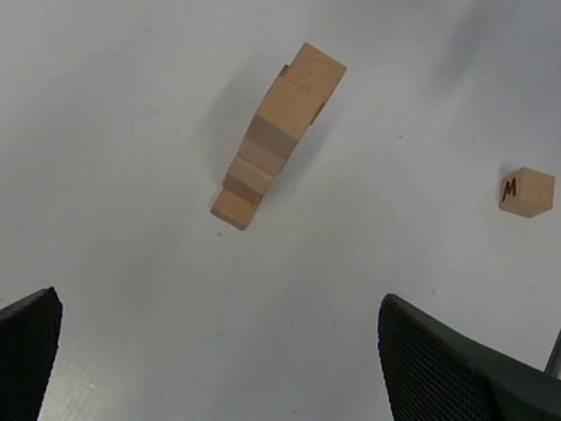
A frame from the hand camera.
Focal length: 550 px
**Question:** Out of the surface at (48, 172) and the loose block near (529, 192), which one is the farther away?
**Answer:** the loose block near (529, 192)

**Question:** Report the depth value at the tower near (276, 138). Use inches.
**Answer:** about 12.7 inches

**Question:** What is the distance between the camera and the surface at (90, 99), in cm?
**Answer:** about 43.4 centimetres

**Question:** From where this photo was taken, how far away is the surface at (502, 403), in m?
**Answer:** about 0.081 metres

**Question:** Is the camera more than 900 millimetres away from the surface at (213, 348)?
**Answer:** no

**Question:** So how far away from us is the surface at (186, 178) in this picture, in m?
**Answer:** about 0.432 metres

